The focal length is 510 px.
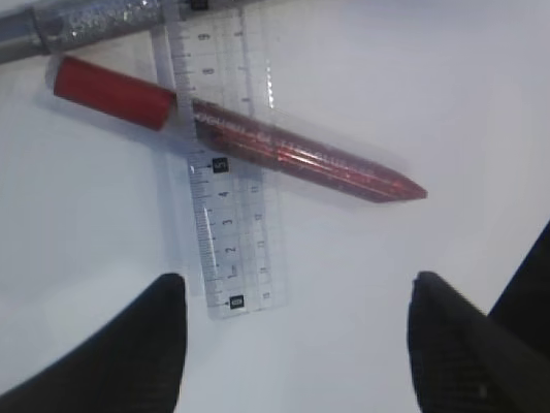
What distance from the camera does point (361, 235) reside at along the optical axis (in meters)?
0.199

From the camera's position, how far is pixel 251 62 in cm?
16.7

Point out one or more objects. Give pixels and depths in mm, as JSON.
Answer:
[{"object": "ruler", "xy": [222, 202], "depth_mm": 179}]

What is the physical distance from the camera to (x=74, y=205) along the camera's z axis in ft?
0.559

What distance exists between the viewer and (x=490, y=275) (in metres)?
0.220

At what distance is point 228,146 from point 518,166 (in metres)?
0.121

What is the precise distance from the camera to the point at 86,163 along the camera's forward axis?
0.546 ft

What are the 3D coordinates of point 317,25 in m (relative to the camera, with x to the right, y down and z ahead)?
(0.014, -0.061, 0.168)

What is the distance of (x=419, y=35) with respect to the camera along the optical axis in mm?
178

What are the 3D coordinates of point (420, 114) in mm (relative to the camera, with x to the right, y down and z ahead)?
(55, -35, 188)

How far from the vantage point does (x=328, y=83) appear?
0.176 m

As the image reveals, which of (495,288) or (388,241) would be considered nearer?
(388,241)

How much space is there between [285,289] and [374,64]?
91 millimetres

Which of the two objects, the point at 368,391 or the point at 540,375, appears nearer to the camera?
the point at 540,375

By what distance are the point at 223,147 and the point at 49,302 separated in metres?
0.080

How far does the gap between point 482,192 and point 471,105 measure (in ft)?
0.121

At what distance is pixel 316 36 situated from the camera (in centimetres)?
17.0

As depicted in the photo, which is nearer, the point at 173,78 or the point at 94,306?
the point at 173,78
